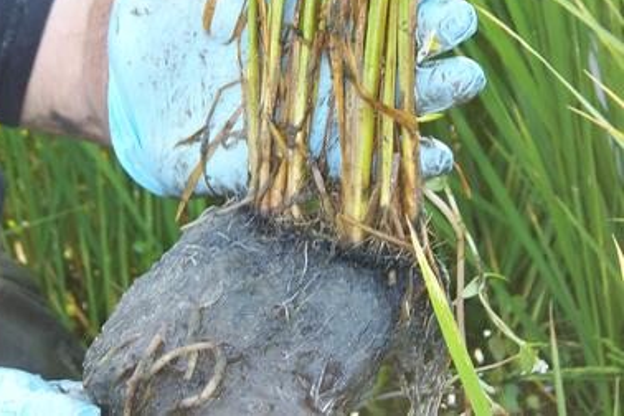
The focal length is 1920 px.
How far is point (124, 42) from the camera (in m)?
0.81
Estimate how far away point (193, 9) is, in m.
0.81
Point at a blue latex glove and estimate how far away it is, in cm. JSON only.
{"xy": [208, 61], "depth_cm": 81.1}
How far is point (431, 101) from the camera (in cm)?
75.5
